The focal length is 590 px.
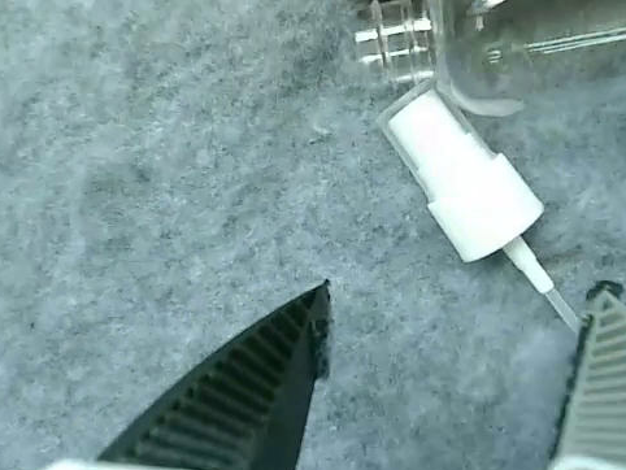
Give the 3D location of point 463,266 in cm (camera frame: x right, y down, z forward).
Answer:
(3.9, 0.8, 15.1)

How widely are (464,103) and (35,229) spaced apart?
0.391ft

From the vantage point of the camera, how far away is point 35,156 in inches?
6.40

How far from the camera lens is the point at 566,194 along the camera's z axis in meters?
0.14

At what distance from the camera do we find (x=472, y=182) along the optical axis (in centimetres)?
13.1

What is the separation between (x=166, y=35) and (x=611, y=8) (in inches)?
4.22

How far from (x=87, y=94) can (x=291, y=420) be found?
10.2 cm

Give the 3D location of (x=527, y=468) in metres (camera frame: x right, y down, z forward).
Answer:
(0.058, 0.063, 0.158)

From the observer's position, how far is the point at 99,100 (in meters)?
0.16

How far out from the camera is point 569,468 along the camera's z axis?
2.94 inches

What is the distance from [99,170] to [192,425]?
0.09 m

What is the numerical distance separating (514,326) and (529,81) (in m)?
0.06

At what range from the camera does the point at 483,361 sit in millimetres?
154

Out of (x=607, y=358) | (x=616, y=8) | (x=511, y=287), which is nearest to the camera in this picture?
(x=607, y=358)

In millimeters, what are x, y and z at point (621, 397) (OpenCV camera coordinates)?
(48, 26, 91)

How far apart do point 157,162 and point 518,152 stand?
0.09 m

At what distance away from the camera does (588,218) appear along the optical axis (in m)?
0.14

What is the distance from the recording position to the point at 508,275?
149 mm

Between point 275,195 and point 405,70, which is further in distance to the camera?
point 275,195

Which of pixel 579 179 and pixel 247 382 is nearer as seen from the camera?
pixel 247 382

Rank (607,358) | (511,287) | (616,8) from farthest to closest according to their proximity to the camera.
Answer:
(511,287)
(616,8)
(607,358)

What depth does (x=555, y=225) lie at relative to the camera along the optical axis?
0.14m

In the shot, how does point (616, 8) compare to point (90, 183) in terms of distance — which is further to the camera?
point (90, 183)
